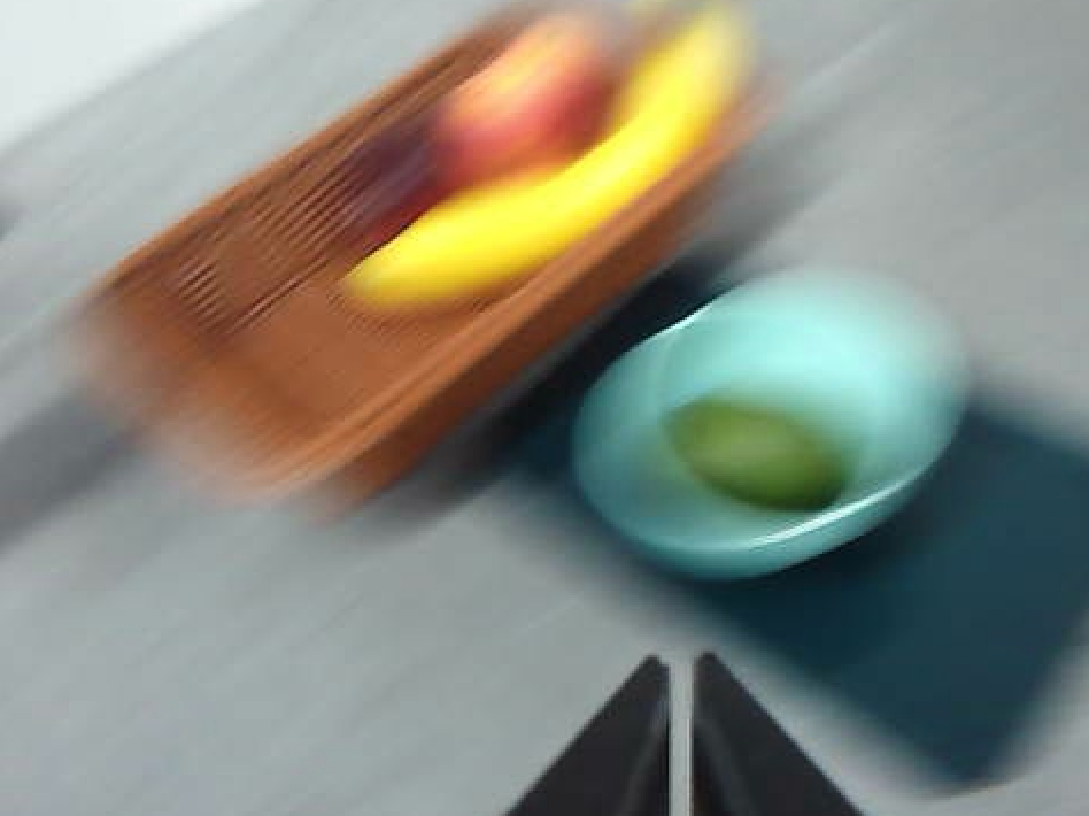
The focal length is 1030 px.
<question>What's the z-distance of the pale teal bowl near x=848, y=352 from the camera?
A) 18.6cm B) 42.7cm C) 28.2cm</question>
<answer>B)</answer>
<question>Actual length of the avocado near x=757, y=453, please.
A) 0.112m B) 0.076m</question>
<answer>B)</answer>
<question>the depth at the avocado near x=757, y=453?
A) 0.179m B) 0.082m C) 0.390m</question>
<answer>C)</answer>
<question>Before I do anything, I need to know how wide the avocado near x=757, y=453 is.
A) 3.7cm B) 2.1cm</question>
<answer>A)</answer>
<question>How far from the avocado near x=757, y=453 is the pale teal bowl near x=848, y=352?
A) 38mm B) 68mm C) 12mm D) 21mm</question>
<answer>B)</answer>
